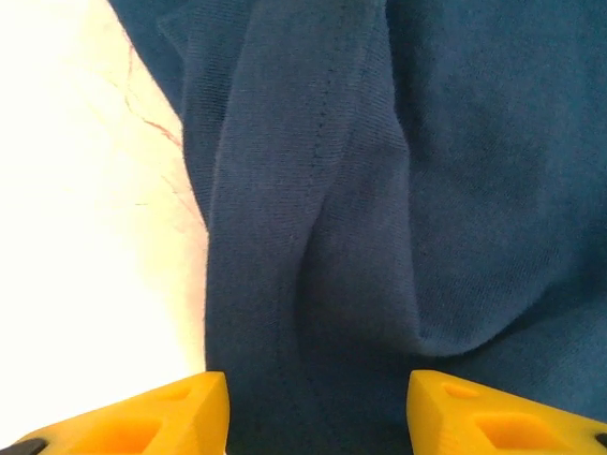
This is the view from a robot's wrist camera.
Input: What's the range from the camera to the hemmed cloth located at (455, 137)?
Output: Approx. 0.105 m
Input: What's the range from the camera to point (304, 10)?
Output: Approx. 0.084 m
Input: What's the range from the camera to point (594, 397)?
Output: Approx. 0.102 m
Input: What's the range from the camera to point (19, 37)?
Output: Approx. 0.112 m
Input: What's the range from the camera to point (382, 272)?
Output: Approx. 0.092 m
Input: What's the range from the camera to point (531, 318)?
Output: Approx. 0.106 m
